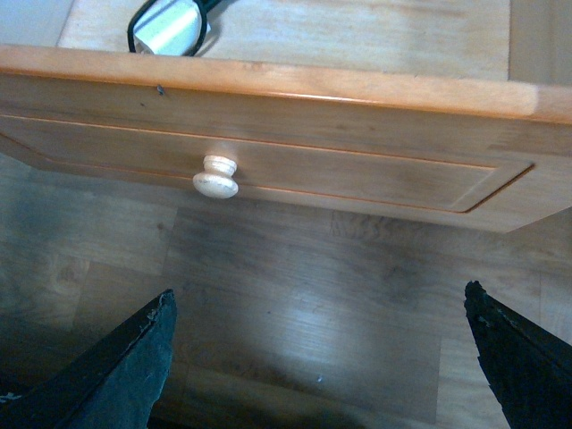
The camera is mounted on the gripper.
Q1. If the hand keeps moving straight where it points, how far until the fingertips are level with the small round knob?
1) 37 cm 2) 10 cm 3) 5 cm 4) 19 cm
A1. 2) 10 cm

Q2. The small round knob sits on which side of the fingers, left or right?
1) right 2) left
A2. 2) left

